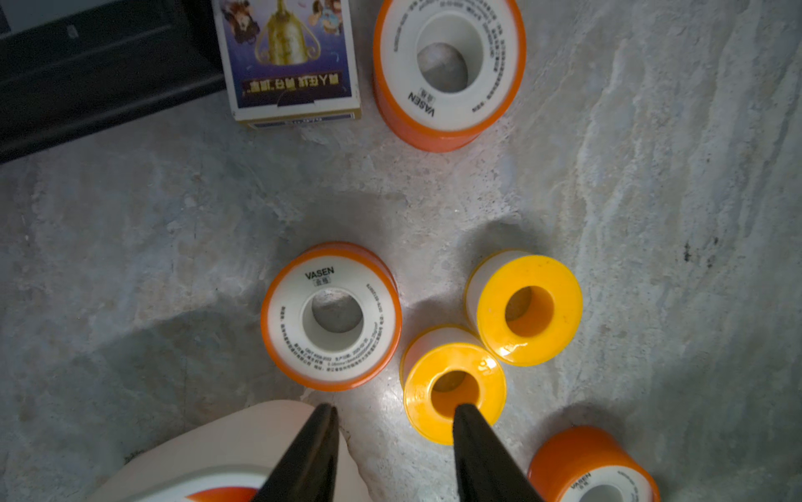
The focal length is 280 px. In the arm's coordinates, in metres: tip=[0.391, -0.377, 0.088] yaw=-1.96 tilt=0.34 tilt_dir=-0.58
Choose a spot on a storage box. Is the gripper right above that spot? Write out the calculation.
Storage box: pixel (285, 40)
Where the gripper would land: (390, 341)
Offset right in the image ~ -0.047 m
Offset up in the image ~ 0.138 m
Image right, in the arm's axes = (cos(yaw), sin(yaw)) = (cos(-1.96), sin(-1.96)) = (-0.379, -0.925)
Image up, in the arm's axes = (-sin(yaw), cos(yaw)) = (0.925, -0.379)
Move = offset right * image right + offset up * image up = -0.047 * (-0.379, -0.925) + 0.138 * (0.925, -0.379) = (0.145, -0.009) m
Target = tip + move = (0.391, -0.377) + (0.145, -0.009) = (0.536, -0.386) m
Distance to move = sqrt(0.145**2 + (-0.009)**2) = 0.145 m
Lined up (within 0.02 m)? 0.145 >= 0.02, so no
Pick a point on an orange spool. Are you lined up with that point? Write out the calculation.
Orange spool: pixel (580, 469)
Where the gripper would land: (390, 341)
Offset right in the image ~ 0.113 m
Offset up in the image ~ -0.079 m
Image right, in the arm's axes = (cos(yaw), sin(yaw)) = (cos(-1.96), sin(-1.96)) = (-0.379, -0.925)
Image up, in the arm's axes = (-sin(yaw), cos(yaw)) = (0.925, -0.379)
Move = offset right * image right + offset up * image up = 0.113 * (-0.379, -0.925) + (-0.079) * (0.925, -0.379) = (-0.116, -0.075) m
Target = tip + move = (0.391, -0.377) + (-0.116, -0.075) = (0.275, -0.452) m
Distance to move = sqrt((-0.116)**2 + (-0.075)**2) = 0.138 m
Lined up (within 0.02 m)? 0.138 >= 0.02, so no
